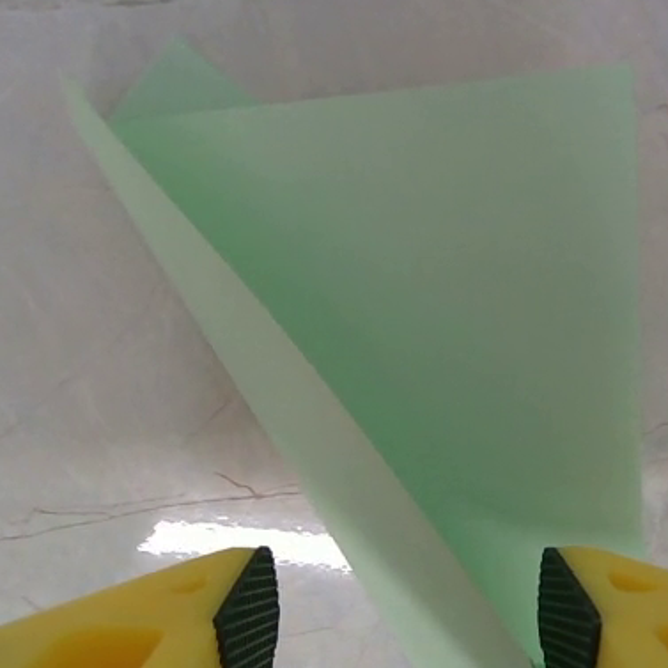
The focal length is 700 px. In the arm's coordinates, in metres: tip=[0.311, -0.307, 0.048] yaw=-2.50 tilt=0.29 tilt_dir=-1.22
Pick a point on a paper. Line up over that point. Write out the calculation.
Paper: pixel (401, 264)
Going straight down, the gripper lands at: (392, 501)
Gap right in the image ≈ 0.002 m
Gap up in the image ≈ 0.041 m
Image right, in the arm's axes = (cos(yaw), sin(yaw)) = (cos(-2.50), sin(-2.50)) = (-0.801, -0.598)
Image up, in the arm's axes = (-sin(yaw), cos(yaw)) = (0.598, -0.801)
Move = gap right × image right + gap up × image up = 0.002 × (-0.801, -0.598) + 0.041 × (0.598, -0.801) = (0.023, -0.034) m
New position = tip + move = (0.311, -0.307) + (0.023, -0.034) = (0.334, -0.341) m
Length of the move = √(0.023² + (-0.034)²) = 0.041 m
Lined up before moving (within 0.02 m)? 0.041 ≥ 0.02, so no
